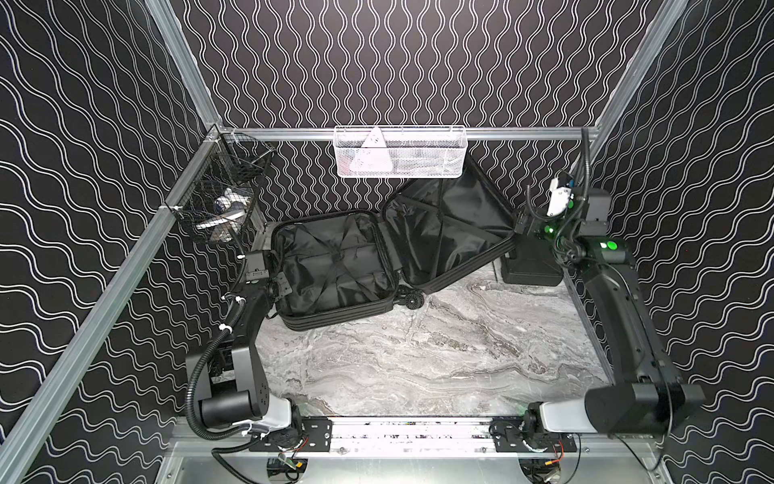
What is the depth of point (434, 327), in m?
0.945
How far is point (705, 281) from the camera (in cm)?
62.6
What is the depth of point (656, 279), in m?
0.747
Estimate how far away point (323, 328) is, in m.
0.937
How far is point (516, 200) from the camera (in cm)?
118.8
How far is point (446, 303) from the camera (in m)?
1.002
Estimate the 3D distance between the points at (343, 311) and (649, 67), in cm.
104.7
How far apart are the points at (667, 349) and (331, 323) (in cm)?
85.4
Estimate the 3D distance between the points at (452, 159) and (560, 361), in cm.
68.6
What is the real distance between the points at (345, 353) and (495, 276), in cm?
57.5
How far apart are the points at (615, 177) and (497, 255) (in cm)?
44.3
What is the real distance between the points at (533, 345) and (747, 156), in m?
0.620
